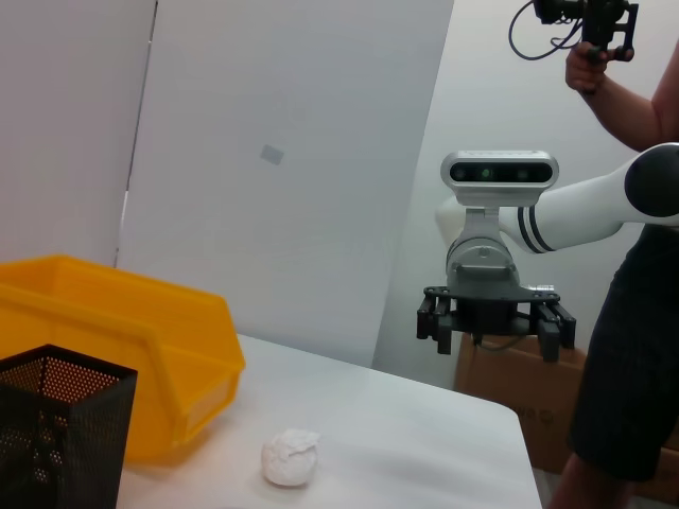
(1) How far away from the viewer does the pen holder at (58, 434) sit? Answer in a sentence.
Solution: In camera coordinates, the pen holder at (58, 434) has a depth of 0.364 meters.
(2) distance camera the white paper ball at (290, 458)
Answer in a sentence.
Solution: The distance between the lens and the white paper ball at (290, 458) is 0.526 meters.
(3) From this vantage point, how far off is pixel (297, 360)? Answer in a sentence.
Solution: Pixel (297, 360) is at a depth of 0.854 meters.
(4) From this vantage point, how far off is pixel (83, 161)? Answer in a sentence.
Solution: The depth of pixel (83, 161) is 0.799 meters.
